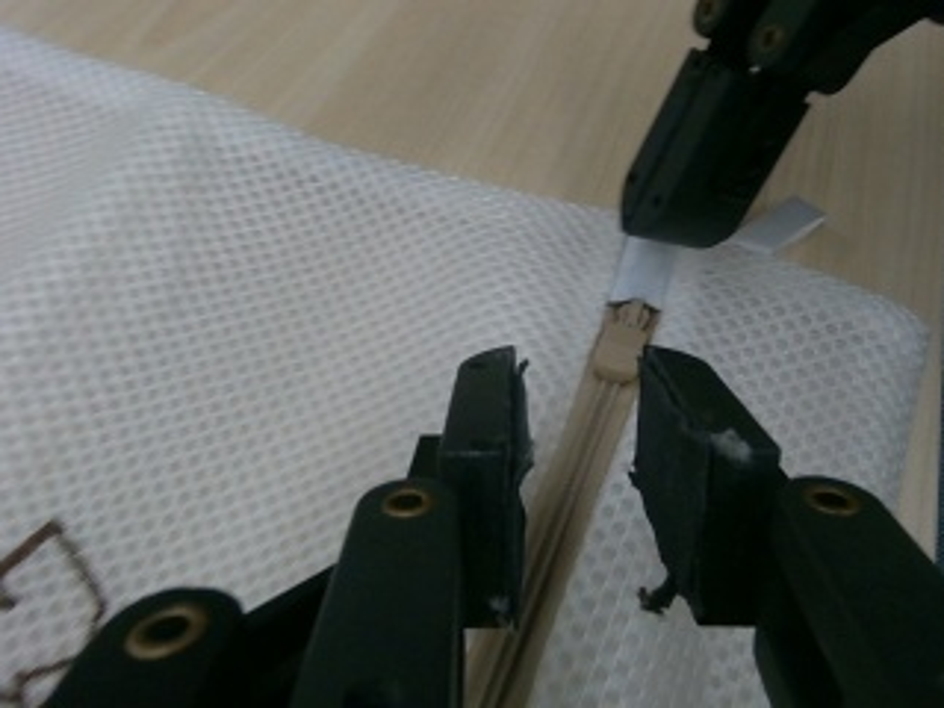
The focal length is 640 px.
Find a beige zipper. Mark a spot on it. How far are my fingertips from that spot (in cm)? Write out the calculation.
Where the fingertips would meet: at (582, 396), depth ≈ 11.4 cm
Beige zipper: at (502, 656), depth ≈ 12.4 cm
Ahead = object depth - fingertip depth = 12.4 - 11.4 = 1.0 cm
Right of the fingertips ≈ -1.4 cm
Down from the fingertips ≈ 5.1 cm
Distance = sqrt(ahead^2 + right^2 + down^2) = sqrt(1.0^2 + (-1.4)^2 + 5.1^2) = 5.4 cm
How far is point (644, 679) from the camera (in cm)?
12.1
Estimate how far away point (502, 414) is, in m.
0.082
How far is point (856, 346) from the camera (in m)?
0.152
